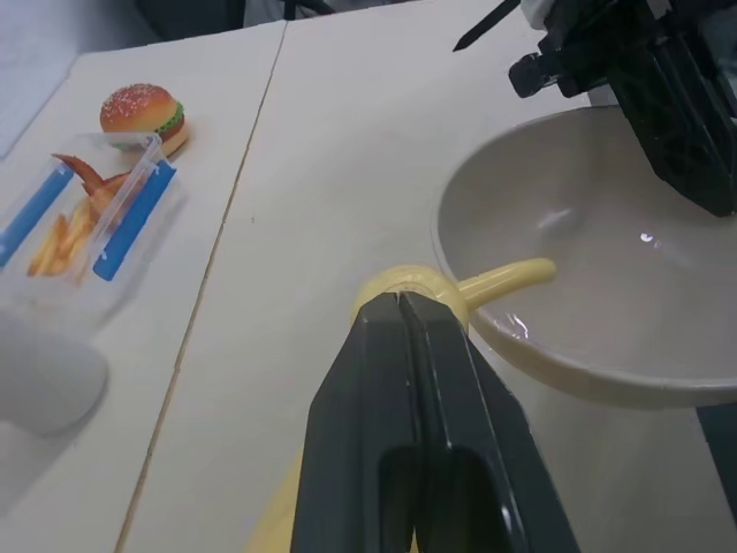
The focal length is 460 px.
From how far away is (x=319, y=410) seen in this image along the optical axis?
0.063 meters

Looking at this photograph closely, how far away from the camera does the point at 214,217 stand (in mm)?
474

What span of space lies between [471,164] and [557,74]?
5.1 centimetres

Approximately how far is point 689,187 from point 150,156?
0.447 m

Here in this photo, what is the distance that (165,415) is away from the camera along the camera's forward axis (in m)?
0.348

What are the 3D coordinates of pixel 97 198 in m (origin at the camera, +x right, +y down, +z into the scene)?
(-0.279, -0.081, 0.464)

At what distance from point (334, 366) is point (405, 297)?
22 millimetres

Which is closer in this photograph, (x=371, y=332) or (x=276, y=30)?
(x=371, y=332)

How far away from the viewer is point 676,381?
109mm

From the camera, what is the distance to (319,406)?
63mm

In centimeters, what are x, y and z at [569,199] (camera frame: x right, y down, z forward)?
(9.2, -3.5, 20.6)

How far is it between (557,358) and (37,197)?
0.544 meters

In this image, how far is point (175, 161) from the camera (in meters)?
0.553

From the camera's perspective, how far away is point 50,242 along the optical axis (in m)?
0.453

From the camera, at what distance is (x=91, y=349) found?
1.201 feet

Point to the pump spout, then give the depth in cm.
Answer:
[514, 274], 12.2 cm

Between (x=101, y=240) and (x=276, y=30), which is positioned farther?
(x=276, y=30)
